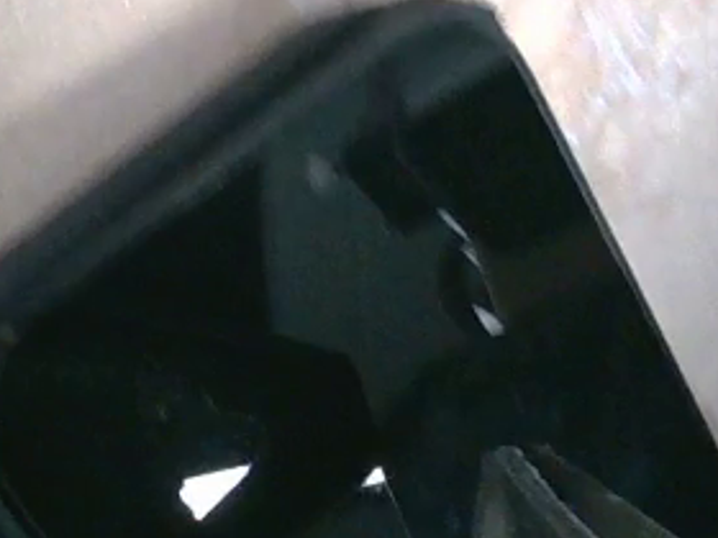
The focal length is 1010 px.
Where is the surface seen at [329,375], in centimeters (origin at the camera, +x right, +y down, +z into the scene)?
(-0.4, 1.1, 11.3)

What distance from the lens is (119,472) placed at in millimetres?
99

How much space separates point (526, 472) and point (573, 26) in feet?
0.262

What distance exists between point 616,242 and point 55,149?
83 mm

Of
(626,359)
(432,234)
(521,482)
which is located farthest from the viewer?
(626,359)

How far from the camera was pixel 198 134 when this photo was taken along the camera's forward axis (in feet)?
0.358

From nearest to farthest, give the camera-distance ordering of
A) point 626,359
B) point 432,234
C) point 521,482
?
point 521,482
point 432,234
point 626,359

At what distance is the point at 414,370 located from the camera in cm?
12.0

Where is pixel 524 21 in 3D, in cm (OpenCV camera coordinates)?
(2.3, -3.5, 14.2)

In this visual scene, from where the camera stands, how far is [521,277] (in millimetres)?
128

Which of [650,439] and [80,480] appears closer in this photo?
[80,480]

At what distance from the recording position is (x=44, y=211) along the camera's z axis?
0.335 ft

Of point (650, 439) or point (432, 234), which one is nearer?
point (432, 234)

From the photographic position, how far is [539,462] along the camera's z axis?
0.092 metres

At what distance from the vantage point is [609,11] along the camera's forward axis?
0.153 meters

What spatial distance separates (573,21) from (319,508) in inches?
3.12

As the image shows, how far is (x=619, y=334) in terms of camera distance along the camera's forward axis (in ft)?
0.457

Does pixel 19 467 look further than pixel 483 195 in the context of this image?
No

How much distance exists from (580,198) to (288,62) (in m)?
0.042

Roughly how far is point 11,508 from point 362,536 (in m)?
0.041

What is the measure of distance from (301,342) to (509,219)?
0.032 metres

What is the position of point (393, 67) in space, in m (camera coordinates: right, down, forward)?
(0.004, -0.023, 0.115)

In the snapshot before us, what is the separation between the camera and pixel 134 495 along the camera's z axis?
10.1cm
